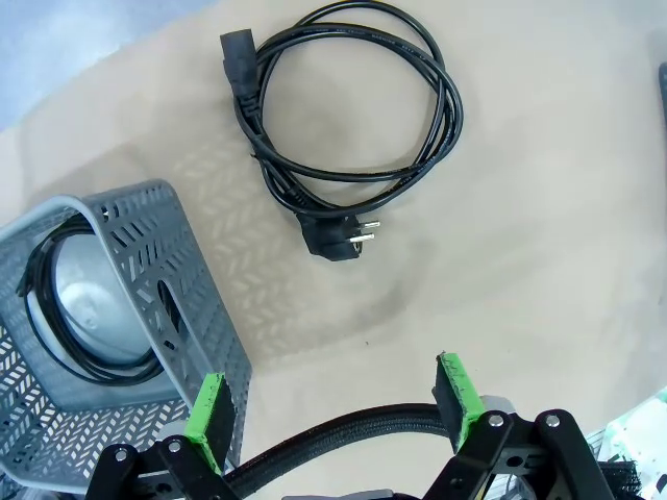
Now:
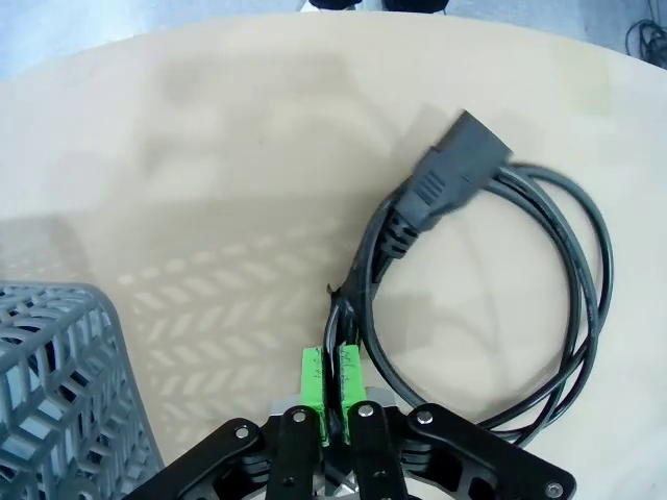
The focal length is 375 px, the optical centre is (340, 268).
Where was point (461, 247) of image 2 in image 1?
[371, 90]
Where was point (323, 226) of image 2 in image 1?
[284, 99]
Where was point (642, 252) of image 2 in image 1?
[525, 68]
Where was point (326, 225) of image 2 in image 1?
[285, 98]
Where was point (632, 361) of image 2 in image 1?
[558, 157]
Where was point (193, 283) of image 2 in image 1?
[218, 155]
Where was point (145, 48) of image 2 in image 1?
[159, 36]
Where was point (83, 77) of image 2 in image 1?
[125, 62]
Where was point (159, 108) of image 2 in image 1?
[177, 65]
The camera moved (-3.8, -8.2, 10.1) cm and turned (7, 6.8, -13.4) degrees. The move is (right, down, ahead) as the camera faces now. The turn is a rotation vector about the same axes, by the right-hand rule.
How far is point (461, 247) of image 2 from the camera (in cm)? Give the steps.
In image 1: (371, 90)
Lens distortion: too large to triangulate
Estimated depth ≈ 16.5 cm
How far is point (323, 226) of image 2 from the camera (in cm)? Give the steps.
In image 1: (284, 99)
Lens distortion: too large to triangulate
Estimated depth ≈ 15.7 cm
